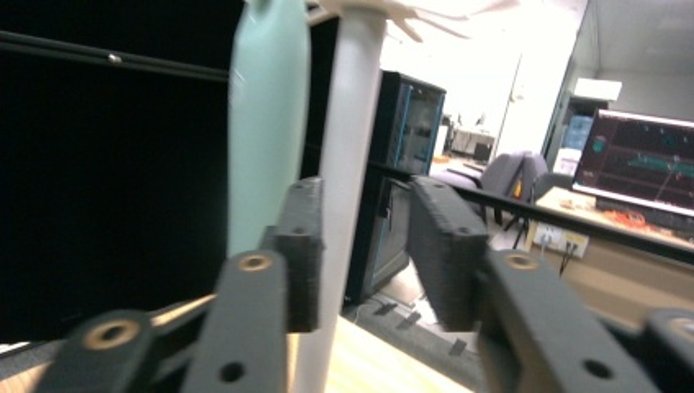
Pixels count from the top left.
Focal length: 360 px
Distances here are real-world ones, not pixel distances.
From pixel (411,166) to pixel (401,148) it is 0.2 m.
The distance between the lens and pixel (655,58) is 4.0 m.
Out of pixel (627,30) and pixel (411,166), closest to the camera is pixel (411,166).
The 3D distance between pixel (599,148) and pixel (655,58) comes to 3.8 m.
